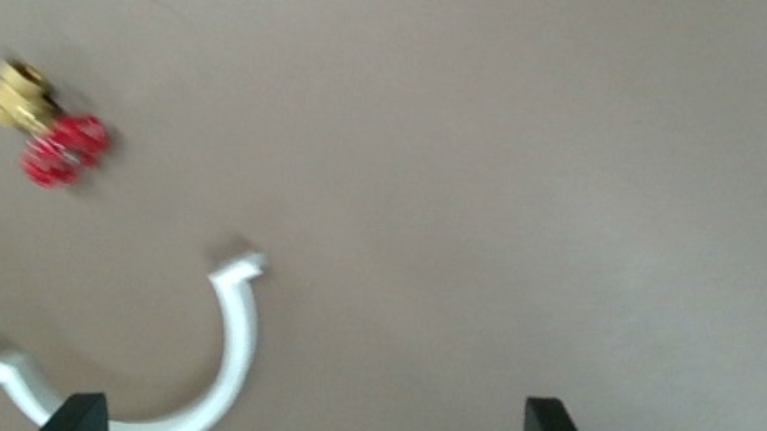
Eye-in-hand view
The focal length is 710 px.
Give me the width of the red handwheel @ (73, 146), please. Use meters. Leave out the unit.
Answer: 0.051
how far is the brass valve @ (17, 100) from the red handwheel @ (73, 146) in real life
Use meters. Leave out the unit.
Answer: 0.048
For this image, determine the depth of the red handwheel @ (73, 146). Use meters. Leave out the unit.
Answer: 0.401
